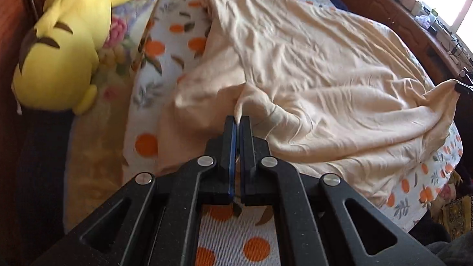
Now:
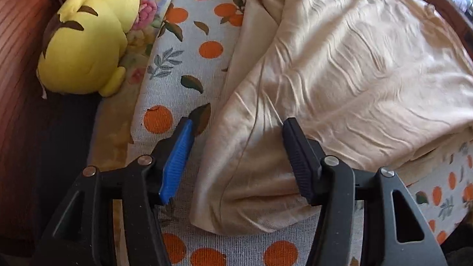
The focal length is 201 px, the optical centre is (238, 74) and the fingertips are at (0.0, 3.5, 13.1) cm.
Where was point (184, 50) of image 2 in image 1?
[164, 84]
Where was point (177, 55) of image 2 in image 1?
[159, 88]
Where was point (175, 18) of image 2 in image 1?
[154, 51]
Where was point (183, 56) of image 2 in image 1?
[164, 90]
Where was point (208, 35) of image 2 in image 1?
[183, 69]
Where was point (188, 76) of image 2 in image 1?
[169, 108]
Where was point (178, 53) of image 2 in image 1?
[159, 86]
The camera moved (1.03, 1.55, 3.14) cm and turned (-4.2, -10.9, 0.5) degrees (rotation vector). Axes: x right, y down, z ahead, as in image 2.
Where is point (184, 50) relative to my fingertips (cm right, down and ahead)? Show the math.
In image 1: (164, 84)
Lens distortion: too large to triangulate
Depth ≈ 16.6 cm
Right of the camera = (x - centre x) · depth / focal length = (184 - 238) · 16.6 / 201 = -4.5 cm
Down from the camera = (y - centre y) · depth / focal length = (50 - 74) · 16.6 / 201 = -2.0 cm
From the fingertips = (right, down, depth) - fingertips = (-4.5, -2.0, 16.6) - (0.0, 3.5, 13.1) = (-4.5, -5.5, 3.5) cm
Between the fingers? no
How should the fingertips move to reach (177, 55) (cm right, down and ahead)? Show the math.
In image 1: (159, 88)
Lens distortion: too large to triangulate
Depth ≈ 16.2 cm
Right of the camera ≈ -5.1 cm
Down from the camera ≈ -1.6 cm
From the fingertips = (right, down, depth) - fingertips = (-5.1, -1.6, 16.2) - (0.0, 3.5, 13.1) = (-5.1, -5.1, 3.1) cm
Between the fingers? no
